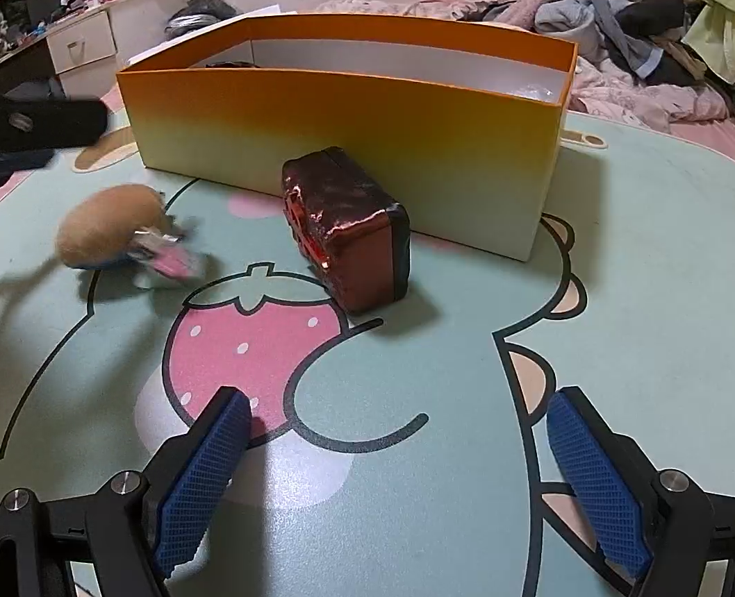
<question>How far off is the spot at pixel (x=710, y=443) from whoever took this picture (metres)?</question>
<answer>Approx. 0.103 metres</answer>
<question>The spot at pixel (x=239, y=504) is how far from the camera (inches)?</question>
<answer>Approx. 4.3 inches</answer>
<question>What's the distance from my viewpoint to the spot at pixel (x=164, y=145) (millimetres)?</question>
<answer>Approx. 220 millimetres</answer>
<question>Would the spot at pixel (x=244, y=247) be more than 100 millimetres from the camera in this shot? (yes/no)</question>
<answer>Yes</answer>
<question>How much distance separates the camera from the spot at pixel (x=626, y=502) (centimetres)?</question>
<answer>Approx. 6.7 centimetres</answer>
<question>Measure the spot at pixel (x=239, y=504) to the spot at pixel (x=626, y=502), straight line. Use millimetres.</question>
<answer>Approx. 99 millimetres</answer>
